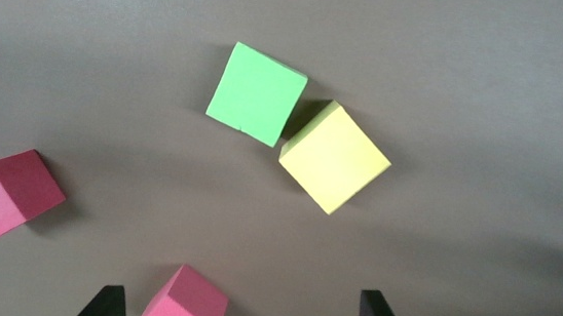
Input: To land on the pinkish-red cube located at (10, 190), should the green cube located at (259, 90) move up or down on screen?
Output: down
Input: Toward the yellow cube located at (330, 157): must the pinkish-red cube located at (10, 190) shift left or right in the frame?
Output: right
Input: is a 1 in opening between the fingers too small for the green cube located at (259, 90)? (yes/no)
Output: yes
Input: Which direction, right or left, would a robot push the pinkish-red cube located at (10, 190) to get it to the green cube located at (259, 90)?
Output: right
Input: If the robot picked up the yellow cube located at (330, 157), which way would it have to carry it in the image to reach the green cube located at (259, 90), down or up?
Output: up
